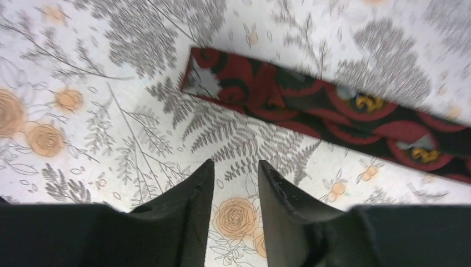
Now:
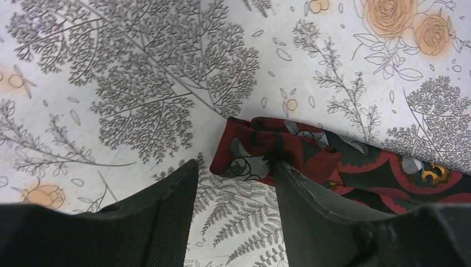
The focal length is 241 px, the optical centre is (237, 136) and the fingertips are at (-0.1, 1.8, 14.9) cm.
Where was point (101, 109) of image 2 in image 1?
[112, 36]
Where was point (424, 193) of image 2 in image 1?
[361, 119]
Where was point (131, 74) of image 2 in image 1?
[134, 12]
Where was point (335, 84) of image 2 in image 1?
[289, 23]
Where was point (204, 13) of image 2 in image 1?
out of view
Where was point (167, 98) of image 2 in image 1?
[158, 29]
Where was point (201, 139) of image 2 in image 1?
[182, 62]
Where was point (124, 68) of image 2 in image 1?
[129, 7]
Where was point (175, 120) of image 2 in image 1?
[163, 46]
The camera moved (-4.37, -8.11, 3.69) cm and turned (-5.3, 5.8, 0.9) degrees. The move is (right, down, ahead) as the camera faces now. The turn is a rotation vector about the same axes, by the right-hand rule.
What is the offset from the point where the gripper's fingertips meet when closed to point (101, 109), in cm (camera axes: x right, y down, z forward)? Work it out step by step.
Same point in image 1: (112, 36)
Lens distortion: small
Corrected for the turn = (112, 36) rotated by (5.3, -5.8, -0.9) degrees = (70, 4)
Shift in y = 4 - 109 = -105 px
Pixels from centre = 4 - 136 = -132 px
Depth = (focal length * move down - pixels from centre * move ahead) / shift = (241 * (-8.11) - (-132) * 3.69) / (-105) = (-1954.51 - (-487.08)) / (-105) = -1467.43 / (-105) = 14.0 cm
Right of the camera = (x - centre x) * depth / focal length = (101 - 237) * 14.0 / 241 = -7.9 cm
Down from the camera = (y - centre y) * depth / focal length = (109 - 136) * 14.0 / 241 = -1.6 cm
Offset = (right, down, depth) - fingertips = (-7.9, -1.6, 14.0) - (-0.1, 1.8, 14.9) = (-7.8, -3.4, -0.9) cm
Is that point where the fingertips would close? no
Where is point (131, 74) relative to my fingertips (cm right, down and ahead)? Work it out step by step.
Same point in image 1: (134, 12)
Lens distortion: small
Corrected for the turn = (134, 12) rotated by (5.3, -5.8, -0.9) degrees = (94, -23)
Shift in y = -23 - 74 = -97 px
Pixels from centre = -23 - 136 = -159 px
Depth = (focal length * move down - pixels from centre * move ahead) / shift = (241 * (-8.11) - (-159) * 3.69) / (-97) = (-1954.51 - (-586.71)) / (-97) = -1367.8 / (-97) = 14.1 cm
Right of the camera = (x - centre x) * depth / focal length = (131 - 237) * 14.1 / 241 = -6.2 cm
Down from the camera = (y - centre y) * depth / focal length = (74 - 136) * 14.1 / 241 = -3.6 cm
Offset = (right, down, depth) - fingertips = (-6.2, -3.6, 14.1) - (-0.1, 1.8, 14.9) = (-6.1, -5.4, -0.8) cm
Is that point where the fingertips would close? no
